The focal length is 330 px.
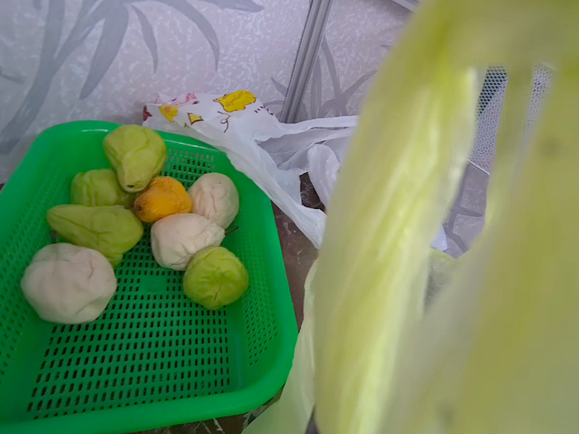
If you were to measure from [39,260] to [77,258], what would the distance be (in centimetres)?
3.3

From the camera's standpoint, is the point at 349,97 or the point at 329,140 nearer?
the point at 329,140

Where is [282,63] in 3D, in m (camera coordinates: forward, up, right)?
(0.803, 0.345, -0.010)

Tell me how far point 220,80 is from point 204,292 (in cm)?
45.8

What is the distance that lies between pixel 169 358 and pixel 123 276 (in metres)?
0.118

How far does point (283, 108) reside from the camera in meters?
0.893

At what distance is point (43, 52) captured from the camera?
1.563ft

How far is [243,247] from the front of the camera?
0.473 m

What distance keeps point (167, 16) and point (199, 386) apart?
514mm

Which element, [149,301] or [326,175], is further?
[326,175]

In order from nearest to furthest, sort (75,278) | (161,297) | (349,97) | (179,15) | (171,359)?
(75,278) < (171,359) < (161,297) < (179,15) < (349,97)

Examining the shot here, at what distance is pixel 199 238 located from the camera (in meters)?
0.429

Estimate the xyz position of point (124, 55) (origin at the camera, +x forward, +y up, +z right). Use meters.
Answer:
(0.547, 0.231, -0.244)

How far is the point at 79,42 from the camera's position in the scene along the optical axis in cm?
49.9

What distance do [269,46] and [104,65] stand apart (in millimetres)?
338

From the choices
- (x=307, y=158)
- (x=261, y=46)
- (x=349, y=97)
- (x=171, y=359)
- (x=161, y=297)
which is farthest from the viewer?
(x=349, y=97)

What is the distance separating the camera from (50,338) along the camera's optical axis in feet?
1.201

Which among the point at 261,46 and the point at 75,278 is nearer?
the point at 75,278

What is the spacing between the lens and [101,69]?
536mm

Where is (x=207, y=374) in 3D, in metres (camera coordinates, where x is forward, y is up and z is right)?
(0.374, -0.160, -0.086)

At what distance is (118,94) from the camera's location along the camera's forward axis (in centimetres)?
57.4

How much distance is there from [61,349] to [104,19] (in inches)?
15.97

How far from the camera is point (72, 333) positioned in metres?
0.373
